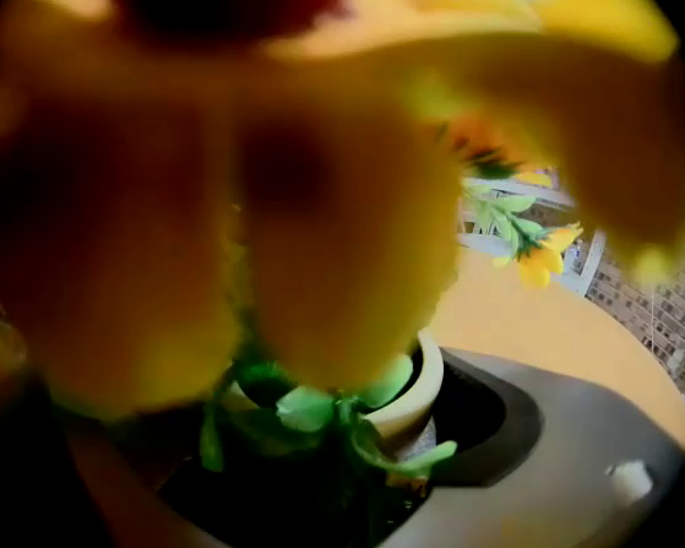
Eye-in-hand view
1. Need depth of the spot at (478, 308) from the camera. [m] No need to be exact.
~0.25 m
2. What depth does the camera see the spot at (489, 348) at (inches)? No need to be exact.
~7 in
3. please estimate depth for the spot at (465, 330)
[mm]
~209 mm
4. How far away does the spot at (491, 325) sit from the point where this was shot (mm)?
~214 mm
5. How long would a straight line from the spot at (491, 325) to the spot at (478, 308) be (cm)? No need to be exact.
~4 cm
